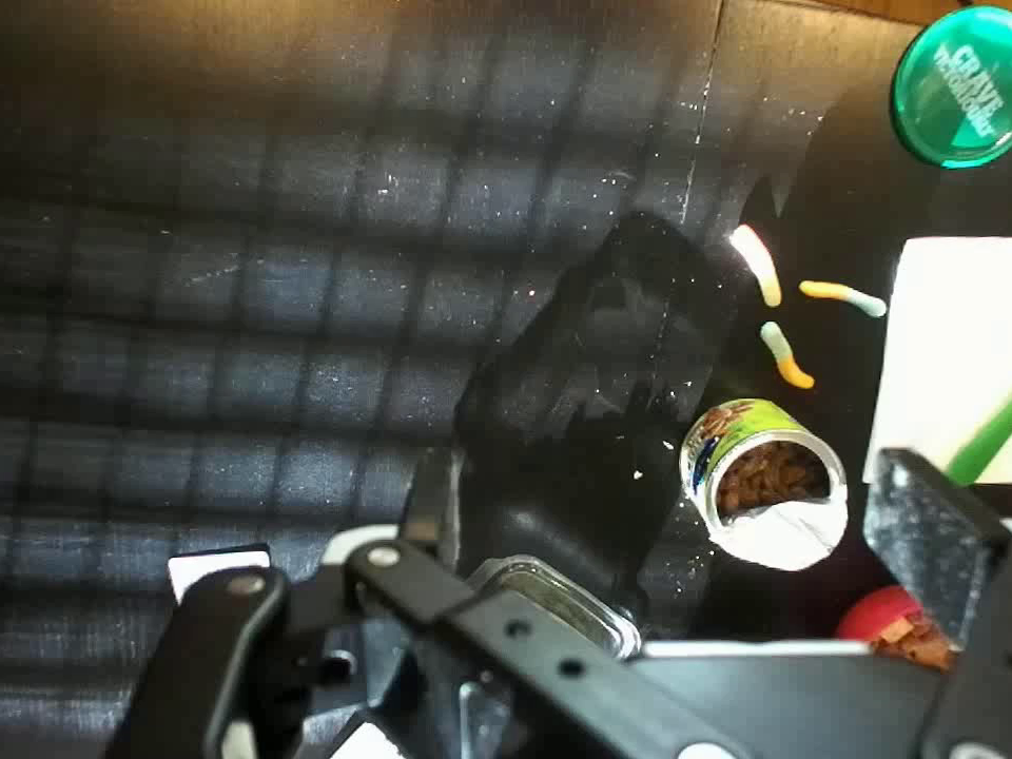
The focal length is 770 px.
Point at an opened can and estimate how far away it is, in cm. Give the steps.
Position in the image: (750, 423)
Opposite edges: (689, 431), (836, 545)
Apparent size = √((836 − 689)² + (545 − 431)²) = 186 px
Physical size ≈ 10.8 cm
Distance from the camera = focal length × physical size / apparent size = 770 × 10.8 / 186 = 44.7 cm
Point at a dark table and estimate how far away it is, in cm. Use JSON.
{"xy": [318, 263], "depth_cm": 46.5}
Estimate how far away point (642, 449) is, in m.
0.507
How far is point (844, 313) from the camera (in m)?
0.485
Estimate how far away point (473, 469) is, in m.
0.507
